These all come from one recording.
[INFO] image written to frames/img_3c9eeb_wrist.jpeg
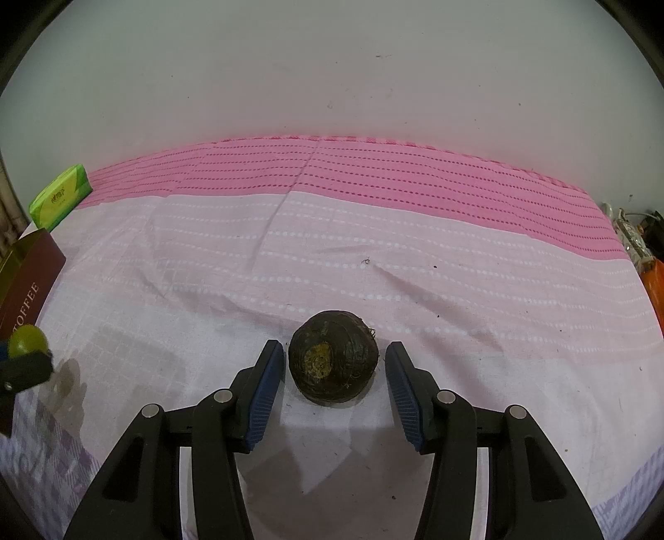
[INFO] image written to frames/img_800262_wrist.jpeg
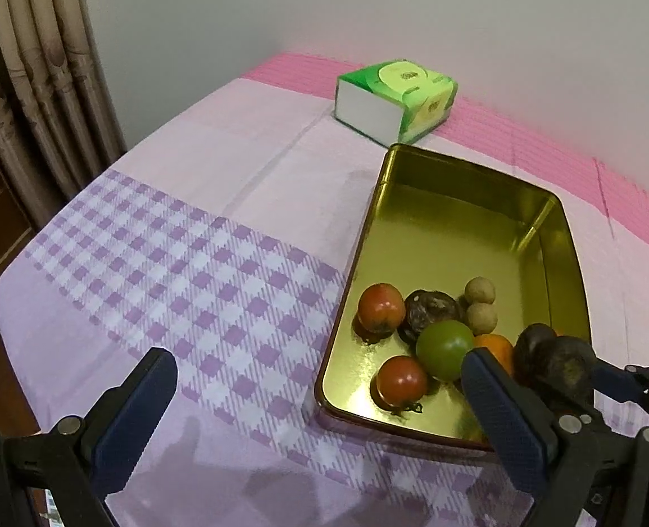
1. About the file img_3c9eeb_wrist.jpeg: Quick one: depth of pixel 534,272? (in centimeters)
15.8 cm, roughly.
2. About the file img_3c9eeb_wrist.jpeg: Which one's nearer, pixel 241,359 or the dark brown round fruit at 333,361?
It looks like the dark brown round fruit at 333,361 is nearer.
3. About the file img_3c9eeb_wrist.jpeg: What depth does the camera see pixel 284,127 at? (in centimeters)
It's 29.7 cm away.
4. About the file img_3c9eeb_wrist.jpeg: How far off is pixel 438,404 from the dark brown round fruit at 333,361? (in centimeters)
My estimate is 4.3 cm.
